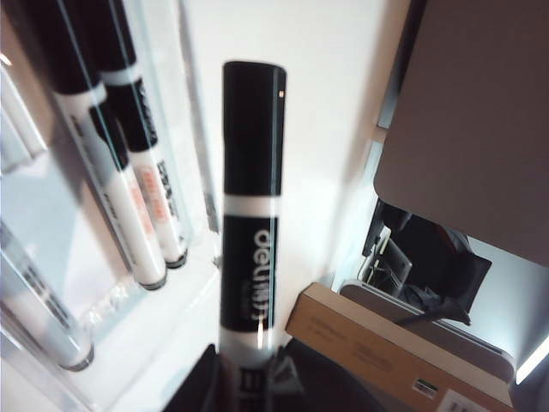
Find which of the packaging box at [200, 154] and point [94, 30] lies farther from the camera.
The packaging box at [200, 154]
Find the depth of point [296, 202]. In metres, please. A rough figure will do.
0.39 metres
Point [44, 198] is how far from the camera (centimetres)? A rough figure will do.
13 centimetres
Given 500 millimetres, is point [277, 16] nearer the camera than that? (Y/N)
Y
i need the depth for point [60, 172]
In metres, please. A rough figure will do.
0.14 metres
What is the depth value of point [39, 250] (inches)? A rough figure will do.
5 inches
